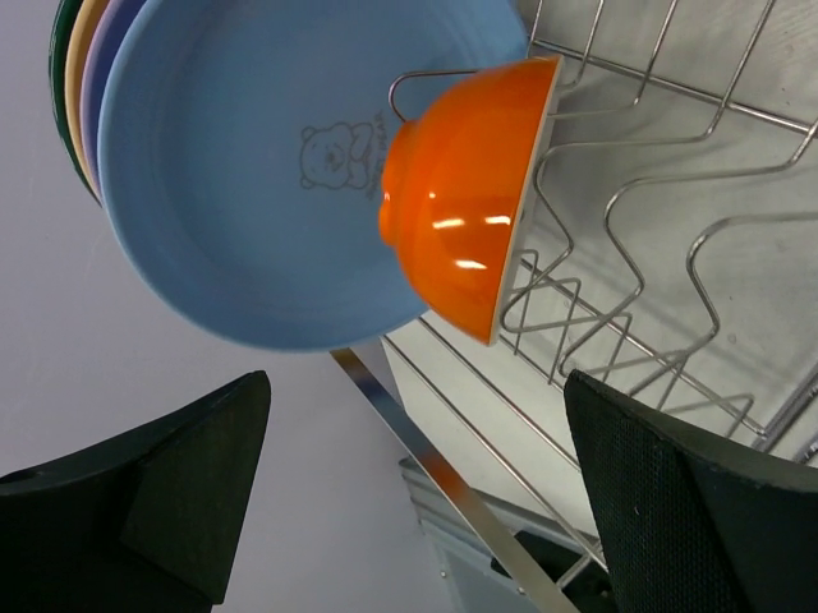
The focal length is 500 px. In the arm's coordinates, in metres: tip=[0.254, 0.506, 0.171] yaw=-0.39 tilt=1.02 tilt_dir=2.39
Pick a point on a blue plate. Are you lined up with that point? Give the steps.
Blue plate: at (248, 124)
Spot straight below the gripper: (700, 256)
Offset right in the picture ≈ -0.120 m
Offset up in the picture ≈ 0.050 m
Picture right, in the arm's axes = (cos(yaw), sin(yaw)) = (cos(-0.39), sin(-0.39)) = (0.925, -0.380)
Picture up, in the arm's axes = (-sin(yaw), cos(yaw)) = (0.380, 0.925)
Move = offset right · picture right + offset up · picture up = -0.120 · (0.925, -0.380) + 0.050 · (0.380, 0.925) = (-0.092, 0.092) m
New position = tip + move = (0.254, 0.506) + (-0.092, 0.092) = (0.162, 0.598) m
Length of the move = √((-0.092)² + 0.092²) = 0.130 m
Lined up (within 0.02 m)? 0.130 ≥ 0.02, so no
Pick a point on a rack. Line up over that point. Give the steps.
Rack: at (692, 220)
Spot straight below the gripper: (700, 256)
Offset right in the picture ≈ -0.008 m
Offset up in the picture ≈ 0.013 m
Picture right, in the arm's axes = (cos(yaw), sin(yaw)) = (cos(-0.39), sin(-0.39)) = (0.925, -0.380)
Picture up, in the arm's axes = (-sin(yaw), cos(yaw)) = (0.380, 0.925)
Move = offset right · picture right + offset up · picture up = -0.008 · (0.925, -0.380) + 0.013 · (0.380, 0.925) = (-0.002, 0.015) m
New position = tip + move = (0.254, 0.506) + (-0.002, 0.015) = (0.252, 0.521) m
Length of the move = √((-0.002)² + 0.015²) = 0.015 m
Lined up before moving (within 0.02 m)? 0.015 < 0.02, so yes
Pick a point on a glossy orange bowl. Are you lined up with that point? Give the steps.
Glossy orange bowl: at (458, 169)
Spot straight below the gripper: (700, 256)
Offset right in the picture ≈ -0.034 m
Offset up in the picture ≈ 0.046 m
Picture right, in the arm's axes = (cos(yaw), sin(yaw)) = (cos(-0.39), sin(-0.39)) = (0.925, -0.380)
Picture up, in the arm's axes = (-sin(yaw), cos(yaw)) = (0.380, 0.925)
Move = offset right · picture right + offset up · picture up = -0.034 · (0.925, -0.380) + 0.046 · (0.380, 0.925) = (-0.014, 0.055) m
New position = tip + move = (0.254, 0.506) + (-0.014, 0.055) = (0.240, 0.561) m
Length of the move = √((-0.014)² + 0.055²) = 0.057 m
Lined up (within 0.02 m)? 0.057 ≥ 0.02, so no
